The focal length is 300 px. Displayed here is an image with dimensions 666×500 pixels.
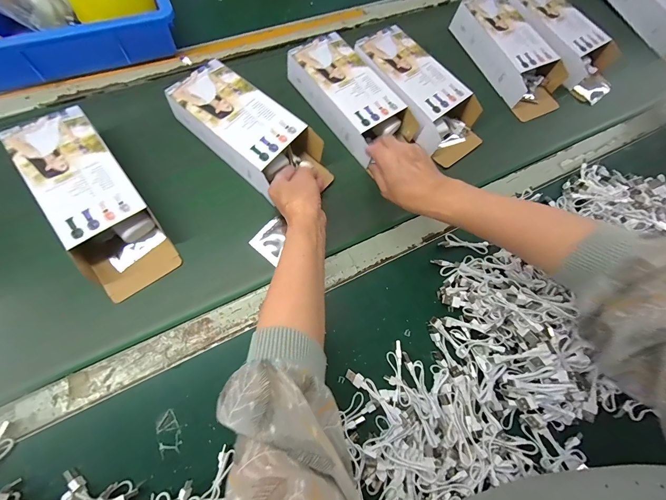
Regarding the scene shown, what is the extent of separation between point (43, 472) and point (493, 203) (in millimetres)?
545

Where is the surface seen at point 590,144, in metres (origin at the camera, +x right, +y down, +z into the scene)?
(0.461, -0.189, 0.544)

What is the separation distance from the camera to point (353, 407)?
0.364 m

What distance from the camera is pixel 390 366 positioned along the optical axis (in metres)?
0.383

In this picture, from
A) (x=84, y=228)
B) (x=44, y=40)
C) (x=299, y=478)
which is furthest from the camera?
(x=44, y=40)

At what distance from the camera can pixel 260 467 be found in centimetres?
19.5

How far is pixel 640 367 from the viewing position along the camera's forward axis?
0.273m

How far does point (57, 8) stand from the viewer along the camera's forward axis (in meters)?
0.490

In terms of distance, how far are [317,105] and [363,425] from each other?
47.5 centimetres

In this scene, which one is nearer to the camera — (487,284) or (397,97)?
(487,284)

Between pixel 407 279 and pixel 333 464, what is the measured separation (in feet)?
0.899

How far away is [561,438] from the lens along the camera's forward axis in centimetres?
38.1

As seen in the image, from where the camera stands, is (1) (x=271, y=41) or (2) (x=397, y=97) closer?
(2) (x=397, y=97)

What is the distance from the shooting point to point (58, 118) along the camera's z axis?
39.9 centimetres

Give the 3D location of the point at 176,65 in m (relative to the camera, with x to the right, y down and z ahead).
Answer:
(-0.264, -0.312, 0.515)

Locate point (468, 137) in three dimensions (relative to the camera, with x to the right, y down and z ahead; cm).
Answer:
(23.5, -19.4, 52.7)

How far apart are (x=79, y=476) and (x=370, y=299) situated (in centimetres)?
36.9

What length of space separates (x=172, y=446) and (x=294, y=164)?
38.6 centimetres

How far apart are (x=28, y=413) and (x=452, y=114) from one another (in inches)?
28.10

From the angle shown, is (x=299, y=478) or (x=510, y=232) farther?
(x=510, y=232)

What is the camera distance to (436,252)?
44.7 centimetres

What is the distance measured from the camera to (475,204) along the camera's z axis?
332 millimetres

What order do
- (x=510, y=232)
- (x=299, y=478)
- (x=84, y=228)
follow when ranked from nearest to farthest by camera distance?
(x=299, y=478) → (x=510, y=232) → (x=84, y=228)
